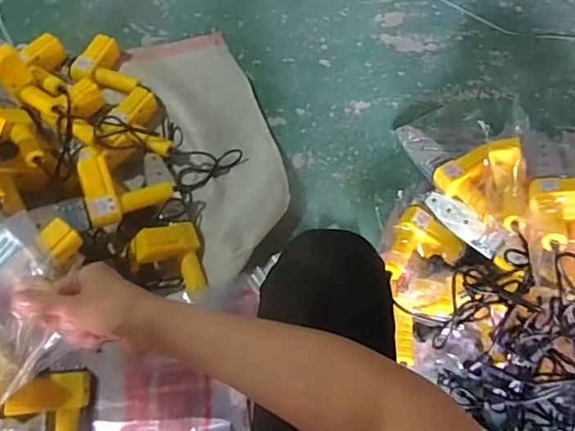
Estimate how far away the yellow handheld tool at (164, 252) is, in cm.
89.2
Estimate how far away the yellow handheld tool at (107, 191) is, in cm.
91.4
